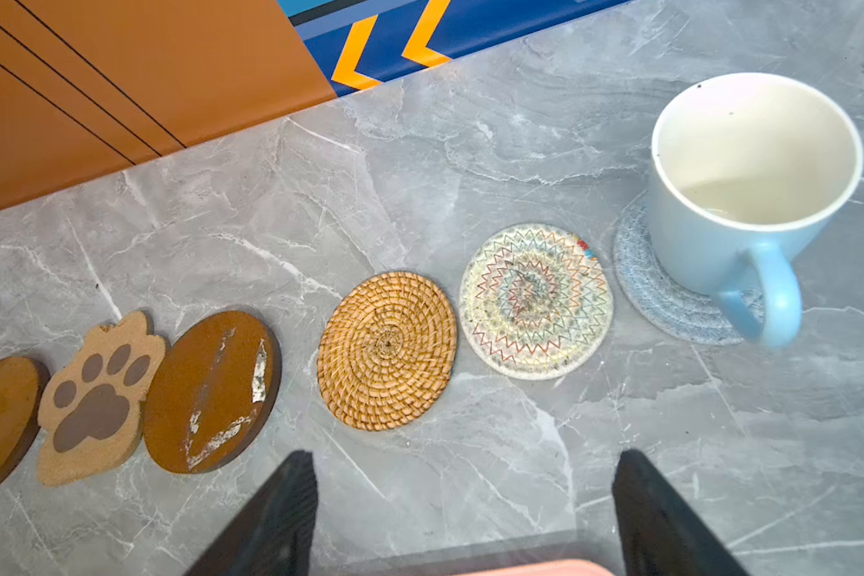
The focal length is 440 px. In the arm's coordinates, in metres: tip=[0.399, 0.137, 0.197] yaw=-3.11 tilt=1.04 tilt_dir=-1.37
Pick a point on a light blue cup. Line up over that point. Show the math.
Light blue cup: at (755, 146)
Going straight down, the gripper lands at: (556, 494)
Error right in the image ≈ 0.133 m
Error up in the image ≈ 0.153 m
Image right, in the arm's axes = (cos(yaw), sin(yaw)) = (cos(-3.11), sin(-3.11)) = (-1.000, -0.032)
Image up, in the arm's axes = (-sin(yaw), cos(yaw)) = (0.032, -1.000)
Move = error right · image right + error up · image up = 0.133 · (-1.000, -0.032) + 0.153 · (0.032, -1.000) = (-0.128, -0.157) m
Goal = tip + move = (0.399, 0.137) + (-0.128, -0.157) = (0.271, -0.020) m
Length of the move = √((-0.128)² + (-0.157)²) = 0.203 m
Lined up before moving (within 0.02 m)? 0.203 ≥ 0.02, so no
